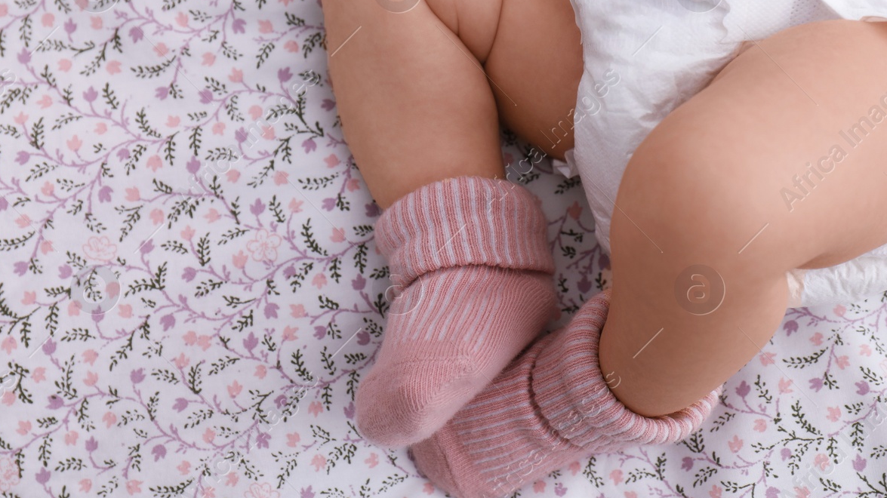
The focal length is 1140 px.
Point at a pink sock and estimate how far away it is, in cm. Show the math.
Position in the image: (544, 418)
Endpoints: (419, 468), (718, 388)
Apparent size = √((718 - 419)² + (468 - 388)²) = 310 px
Actual size ≈ 10.5 cm
Distance from the camera = focal length × actual size / apparent size = 1140 × 10.5 / 310 = 38.6 cm
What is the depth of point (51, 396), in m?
0.41
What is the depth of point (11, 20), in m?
0.43
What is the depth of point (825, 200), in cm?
31.9
